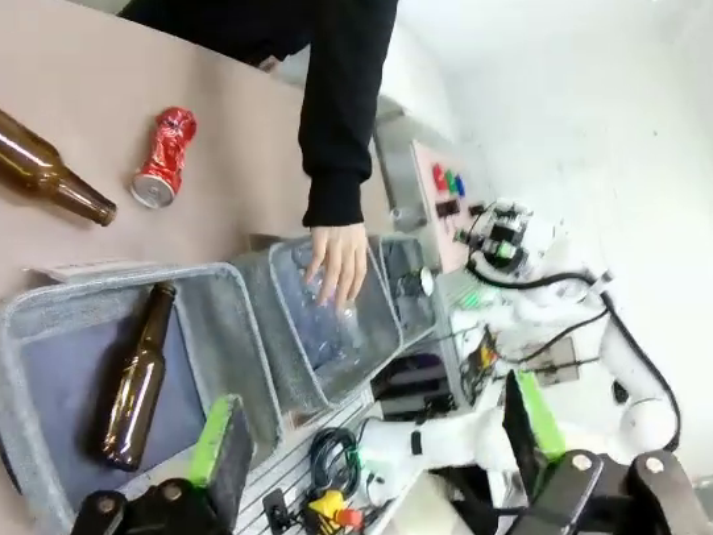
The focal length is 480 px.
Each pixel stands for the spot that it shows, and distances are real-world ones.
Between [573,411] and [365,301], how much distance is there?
10.320 feet

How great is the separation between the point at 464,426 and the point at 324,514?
0.37 metres

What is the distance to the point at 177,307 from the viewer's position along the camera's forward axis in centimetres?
51.4

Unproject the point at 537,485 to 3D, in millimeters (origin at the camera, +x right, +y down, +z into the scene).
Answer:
(45, 54, 105)

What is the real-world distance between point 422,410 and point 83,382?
2.09 m

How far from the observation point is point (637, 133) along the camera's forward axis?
297.7cm

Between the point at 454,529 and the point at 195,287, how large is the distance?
44.50 inches

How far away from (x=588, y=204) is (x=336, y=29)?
3.23 m

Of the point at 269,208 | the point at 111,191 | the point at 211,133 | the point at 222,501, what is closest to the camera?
the point at 222,501

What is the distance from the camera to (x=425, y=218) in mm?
2168

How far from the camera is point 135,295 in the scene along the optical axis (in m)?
0.46

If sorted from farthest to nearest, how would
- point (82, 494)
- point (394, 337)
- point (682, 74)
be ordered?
point (682, 74), point (394, 337), point (82, 494)

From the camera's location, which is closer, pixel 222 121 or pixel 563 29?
pixel 222 121

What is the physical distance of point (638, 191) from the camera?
3046 millimetres

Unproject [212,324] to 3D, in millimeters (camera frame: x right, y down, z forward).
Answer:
(-165, 66, 528)

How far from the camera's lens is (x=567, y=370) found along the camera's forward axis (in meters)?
2.85

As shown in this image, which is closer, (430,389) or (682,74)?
(430,389)

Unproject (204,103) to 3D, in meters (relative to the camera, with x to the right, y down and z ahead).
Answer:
(-0.215, -0.234, 0.629)

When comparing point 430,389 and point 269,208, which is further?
point 430,389

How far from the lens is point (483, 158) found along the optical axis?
3.55 meters

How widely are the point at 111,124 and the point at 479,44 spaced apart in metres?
3.51

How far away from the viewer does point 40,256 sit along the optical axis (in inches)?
14.61

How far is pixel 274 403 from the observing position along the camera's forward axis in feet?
1.69
